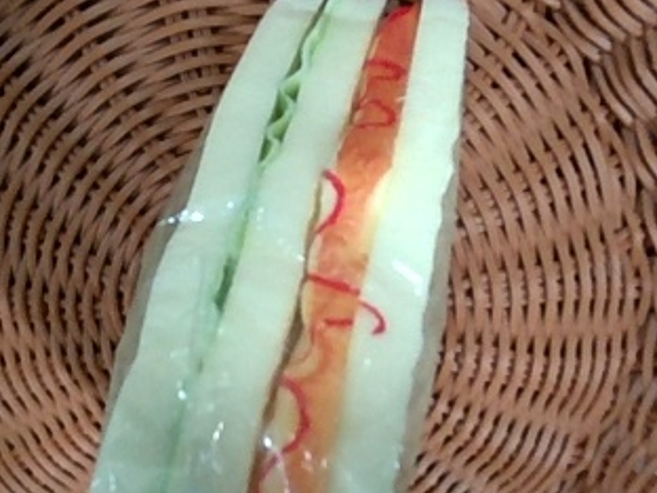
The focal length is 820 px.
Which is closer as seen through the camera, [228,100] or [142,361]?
[142,361]

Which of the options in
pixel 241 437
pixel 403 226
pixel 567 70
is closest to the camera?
pixel 241 437

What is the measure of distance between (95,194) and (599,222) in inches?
5.51

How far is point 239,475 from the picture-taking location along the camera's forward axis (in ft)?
0.42

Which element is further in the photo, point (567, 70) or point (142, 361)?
point (567, 70)

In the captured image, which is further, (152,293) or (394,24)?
(394,24)

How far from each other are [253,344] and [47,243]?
0.12m

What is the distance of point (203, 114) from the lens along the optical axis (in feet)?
0.74

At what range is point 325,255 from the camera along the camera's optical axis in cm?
15.1

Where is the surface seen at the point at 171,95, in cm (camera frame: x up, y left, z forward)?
(4.1, 4.4, 22.6)

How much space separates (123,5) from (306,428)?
13.7cm

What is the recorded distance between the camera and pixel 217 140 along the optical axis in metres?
0.17

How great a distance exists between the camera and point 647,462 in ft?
0.75

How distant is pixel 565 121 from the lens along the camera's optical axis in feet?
0.72

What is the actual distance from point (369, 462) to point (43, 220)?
0.457ft

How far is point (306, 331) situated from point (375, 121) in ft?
0.17

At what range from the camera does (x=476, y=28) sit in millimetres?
215

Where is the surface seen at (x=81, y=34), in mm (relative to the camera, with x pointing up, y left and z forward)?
(57, 67, 221)

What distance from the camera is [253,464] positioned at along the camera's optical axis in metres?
0.13

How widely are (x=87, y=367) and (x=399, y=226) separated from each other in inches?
5.01

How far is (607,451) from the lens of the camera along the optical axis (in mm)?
238

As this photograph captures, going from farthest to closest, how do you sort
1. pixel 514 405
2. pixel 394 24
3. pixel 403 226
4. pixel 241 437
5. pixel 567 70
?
pixel 514 405 > pixel 567 70 > pixel 394 24 > pixel 403 226 > pixel 241 437

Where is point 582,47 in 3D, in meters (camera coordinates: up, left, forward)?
(0.050, -0.064, 0.211)
